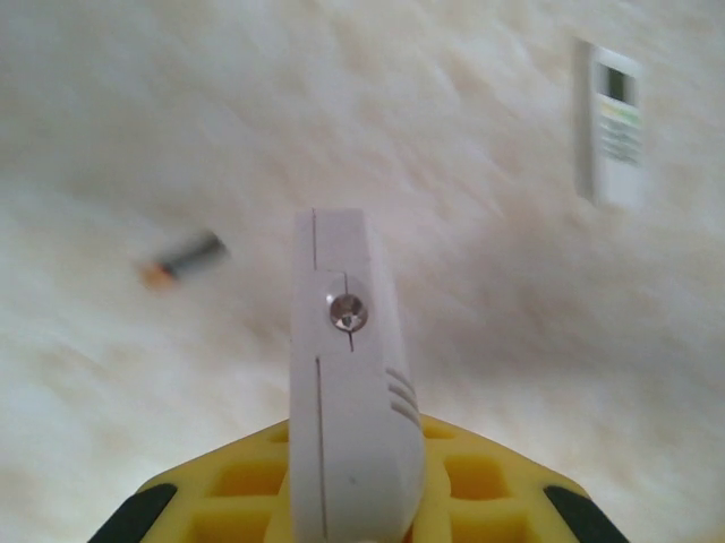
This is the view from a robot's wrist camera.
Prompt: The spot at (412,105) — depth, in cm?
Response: Approximately 29.7 centimeters.

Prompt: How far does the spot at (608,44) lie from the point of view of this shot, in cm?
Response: It's 39.5 centimeters away.

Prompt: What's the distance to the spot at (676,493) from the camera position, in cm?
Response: It's about 39.5 centimeters away.

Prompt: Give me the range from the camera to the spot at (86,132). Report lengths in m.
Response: The camera is 0.213 meters from the spot at (86,132).

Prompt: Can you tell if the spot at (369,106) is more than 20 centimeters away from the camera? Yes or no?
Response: yes

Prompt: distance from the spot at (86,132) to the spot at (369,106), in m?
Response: Estimated: 0.160 meters.

